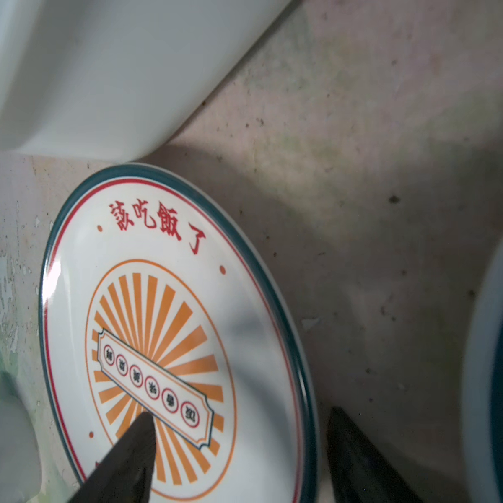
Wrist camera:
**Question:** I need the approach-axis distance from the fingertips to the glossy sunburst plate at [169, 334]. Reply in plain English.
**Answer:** The remaining forward travel before the fingers are even with the glossy sunburst plate at [169, 334] is 4.0 centimeters.

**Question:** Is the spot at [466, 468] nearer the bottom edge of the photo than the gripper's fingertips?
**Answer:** Yes.

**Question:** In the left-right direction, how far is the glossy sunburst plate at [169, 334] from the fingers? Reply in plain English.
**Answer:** I need to move sideways to line up with the glossy sunburst plate at [169, 334], and the move is 2.9 centimeters left.

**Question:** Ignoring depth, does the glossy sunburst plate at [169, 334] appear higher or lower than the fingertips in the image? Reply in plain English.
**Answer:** The glossy sunburst plate at [169, 334] is higher in the image.

